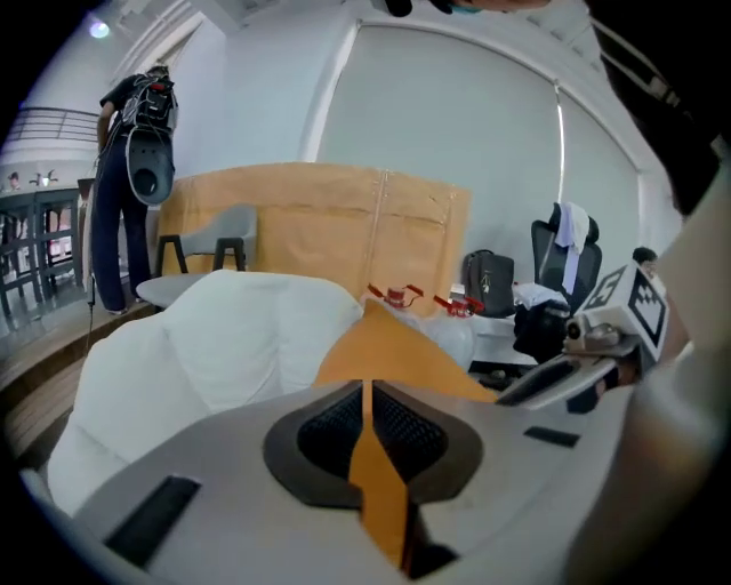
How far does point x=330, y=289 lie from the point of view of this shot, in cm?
41.9
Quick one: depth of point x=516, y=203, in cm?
83.6
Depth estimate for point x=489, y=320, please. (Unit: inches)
32.6
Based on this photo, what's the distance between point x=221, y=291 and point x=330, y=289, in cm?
24.1
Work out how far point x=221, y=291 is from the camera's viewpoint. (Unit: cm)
27.5
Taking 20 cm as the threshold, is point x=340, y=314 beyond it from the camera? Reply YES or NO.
YES.
